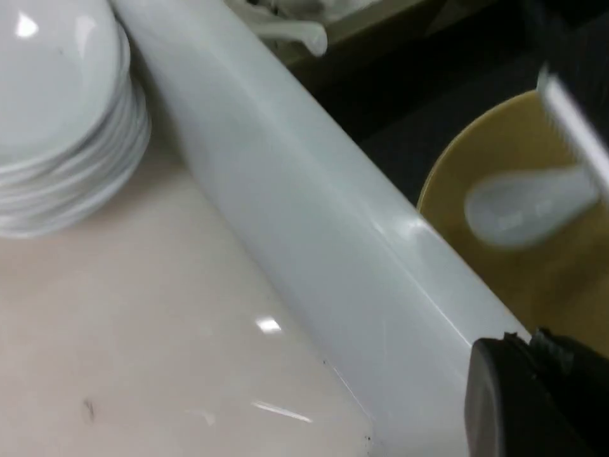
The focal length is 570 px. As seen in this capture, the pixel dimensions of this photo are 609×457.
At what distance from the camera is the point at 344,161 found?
8.34 inches

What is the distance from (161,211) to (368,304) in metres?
0.179

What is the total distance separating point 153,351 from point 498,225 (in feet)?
0.660

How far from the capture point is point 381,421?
29.4 cm

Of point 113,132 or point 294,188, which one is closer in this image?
point 294,188

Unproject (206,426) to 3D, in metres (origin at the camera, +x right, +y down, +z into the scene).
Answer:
(-0.052, 0.106, 0.304)

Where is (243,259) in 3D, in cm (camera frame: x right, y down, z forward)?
(-3.7, 1.9, 34.8)

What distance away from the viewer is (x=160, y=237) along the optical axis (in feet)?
1.160

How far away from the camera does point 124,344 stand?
0.323 metres

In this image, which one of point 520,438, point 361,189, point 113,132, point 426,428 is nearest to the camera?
point 520,438

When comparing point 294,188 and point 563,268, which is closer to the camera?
point 294,188

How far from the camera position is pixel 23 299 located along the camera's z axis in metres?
0.334

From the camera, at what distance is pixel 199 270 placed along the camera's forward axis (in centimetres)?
34.4

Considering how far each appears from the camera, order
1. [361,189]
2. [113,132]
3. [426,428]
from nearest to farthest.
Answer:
[361,189]
[426,428]
[113,132]

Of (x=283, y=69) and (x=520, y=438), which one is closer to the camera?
(x=520, y=438)

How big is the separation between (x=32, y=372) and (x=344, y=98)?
0.261 meters

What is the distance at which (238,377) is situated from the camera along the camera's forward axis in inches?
12.45

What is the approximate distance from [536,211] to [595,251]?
7.8 centimetres

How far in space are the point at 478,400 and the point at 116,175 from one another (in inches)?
10.17

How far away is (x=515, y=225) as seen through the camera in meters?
0.301

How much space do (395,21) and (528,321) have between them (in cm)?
19.2

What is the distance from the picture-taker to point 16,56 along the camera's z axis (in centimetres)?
31.9

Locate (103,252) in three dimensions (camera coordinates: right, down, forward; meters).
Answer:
(-0.122, 0.014, 0.348)
